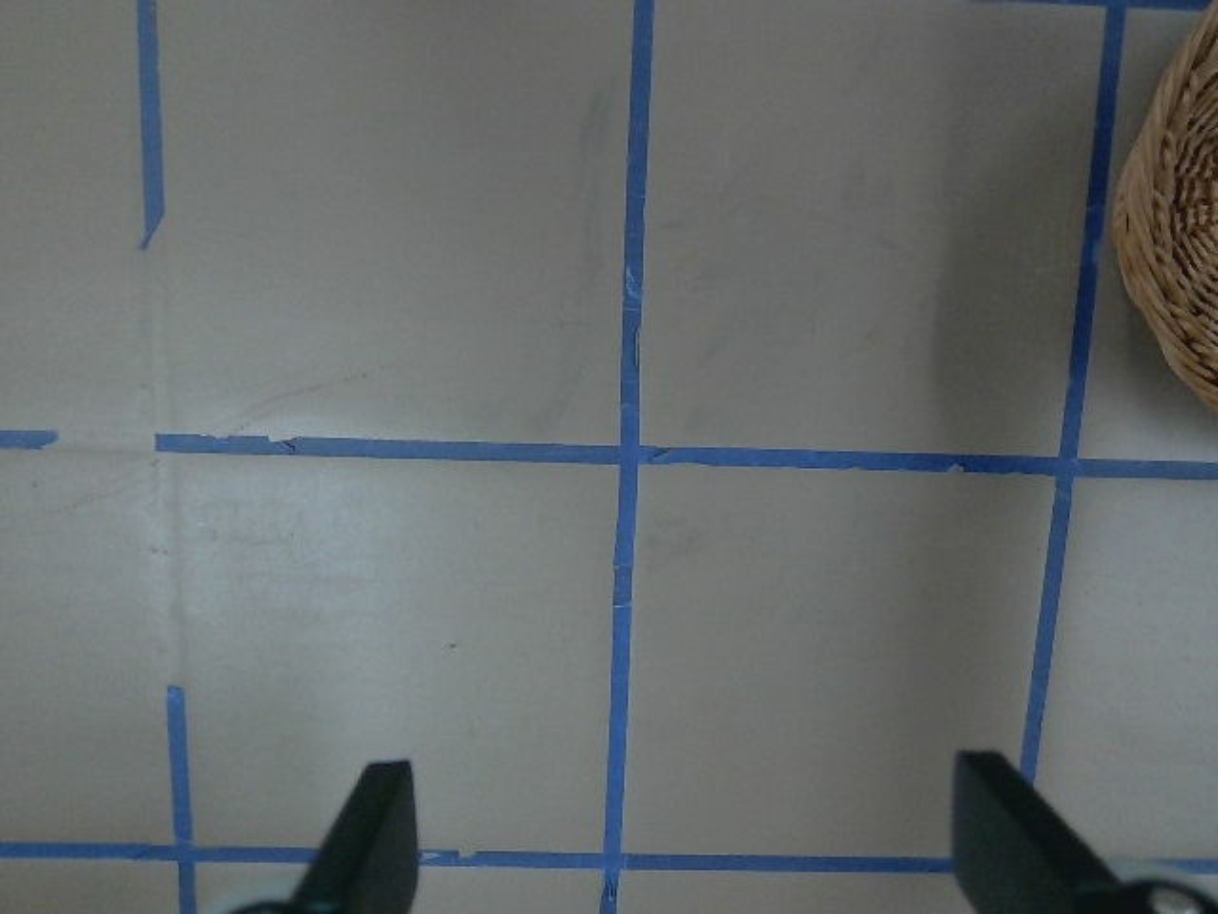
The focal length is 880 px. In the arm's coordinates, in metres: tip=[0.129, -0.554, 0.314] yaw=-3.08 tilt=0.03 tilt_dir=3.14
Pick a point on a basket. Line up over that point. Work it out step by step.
Basket: at (1165, 210)
Spot straight below the gripper: (624, 505)
Error right in the image: about 0.236 m
Error up in the image: about 0.136 m
Image right, in the arm's axes = (cos(yaw), sin(yaw)) = (cos(-3.08), sin(-3.08)) = (-0.998, -0.062)
Image up, in the arm's axes = (-sin(yaw), cos(yaw)) = (0.062, -0.998)
Move = error right * image right + error up * image up = 0.236 * (-0.998, -0.062) + 0.136 * (0.062, -0.998) = (-0.227, -0.150) m
Goal = tip + move = (0.129, -0.554) + (-0.227, -0.150) = (-0.098, -0.704) m
Distance to move = sqrt((-0.227)^2 + (-0.150)^2) = 0.272 m
Lined up before the move (within 0.02 m)? 0.272 >= 0.02, so no
